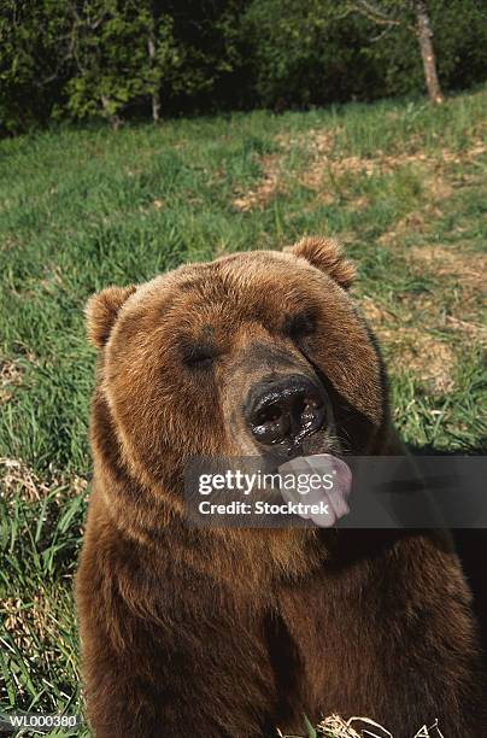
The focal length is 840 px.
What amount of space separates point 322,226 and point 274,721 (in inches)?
188

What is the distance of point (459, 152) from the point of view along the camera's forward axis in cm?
836

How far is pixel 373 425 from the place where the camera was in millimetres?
2031

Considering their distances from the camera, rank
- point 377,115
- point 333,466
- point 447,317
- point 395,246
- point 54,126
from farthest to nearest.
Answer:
1. point 54,126
2. point 377,115
3. point 395,246
4. point 447,317
5. point 333,466

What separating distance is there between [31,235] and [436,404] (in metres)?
4.32

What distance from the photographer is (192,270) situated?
229 cm

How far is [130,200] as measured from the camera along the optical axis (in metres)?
7.61

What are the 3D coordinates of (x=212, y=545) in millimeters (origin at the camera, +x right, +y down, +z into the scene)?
(-73, 421, 2006)

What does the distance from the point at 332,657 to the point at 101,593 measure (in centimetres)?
59

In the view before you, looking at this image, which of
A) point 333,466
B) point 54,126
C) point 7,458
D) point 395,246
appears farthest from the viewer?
point 54,126

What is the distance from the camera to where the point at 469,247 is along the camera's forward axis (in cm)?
618

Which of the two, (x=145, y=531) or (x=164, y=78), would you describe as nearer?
(x=145, y=531)

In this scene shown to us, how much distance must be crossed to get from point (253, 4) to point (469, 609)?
28.7 m

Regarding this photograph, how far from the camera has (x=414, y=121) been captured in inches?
371

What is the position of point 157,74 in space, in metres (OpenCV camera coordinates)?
(-2.10, -7.18, 20.50)

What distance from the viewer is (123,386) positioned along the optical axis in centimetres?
205

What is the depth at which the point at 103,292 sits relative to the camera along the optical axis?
2.42 m

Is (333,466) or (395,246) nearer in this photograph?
(333,466)

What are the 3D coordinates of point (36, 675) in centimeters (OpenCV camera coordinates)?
(-62, 92, 252)

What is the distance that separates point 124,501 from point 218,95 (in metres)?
25.8

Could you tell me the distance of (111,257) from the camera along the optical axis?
549cm

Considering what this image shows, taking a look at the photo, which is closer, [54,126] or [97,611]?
[97,611]

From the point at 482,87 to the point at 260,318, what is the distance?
21.2 metres
